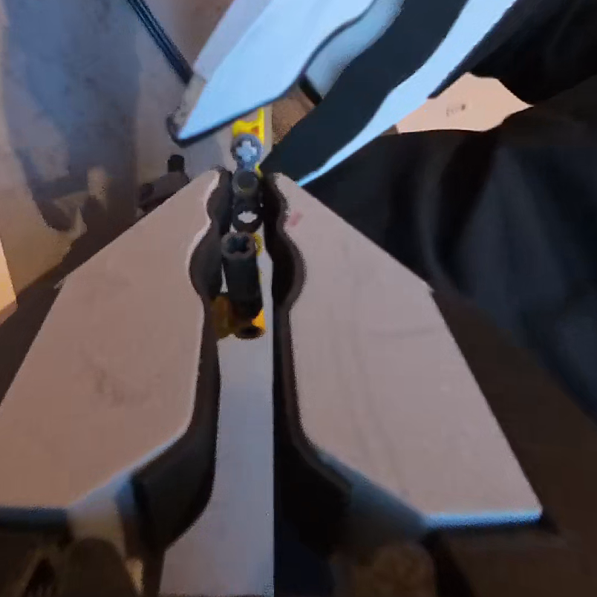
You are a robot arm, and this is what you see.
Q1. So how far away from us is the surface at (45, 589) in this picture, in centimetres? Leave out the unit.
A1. 6.2

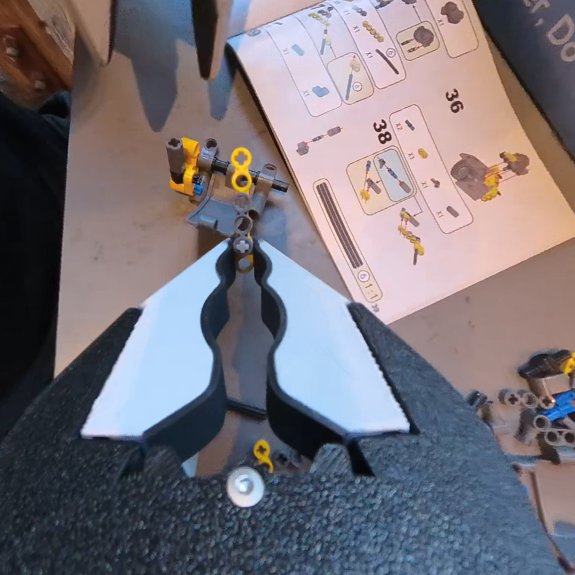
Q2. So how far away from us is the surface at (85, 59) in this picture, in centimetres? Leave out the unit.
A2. 17.3

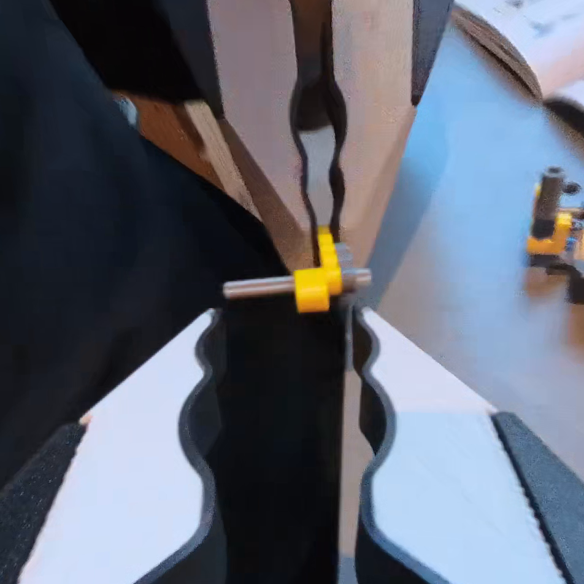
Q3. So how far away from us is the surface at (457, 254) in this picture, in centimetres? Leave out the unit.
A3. 20.8

